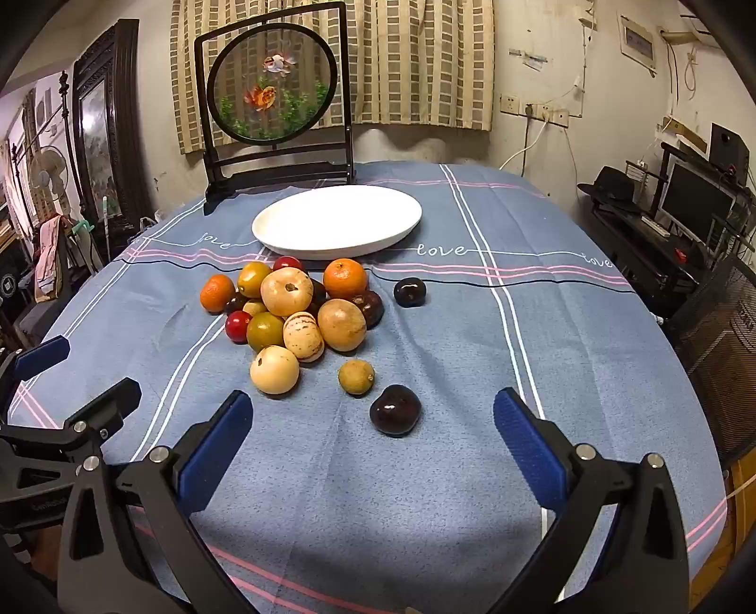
Between the pale yellow round fruit at 342,325 and the white plate, the nearer to the camera turns out to be the pale yellow round fruit.
In reality, the pale yellow round fruit at 342,325 is 3.7 centimeters wide.
The 3D distance between the white plate at 331,222 and the pale yellow round fruit at 342,325 comes to 26.9 centimeters.
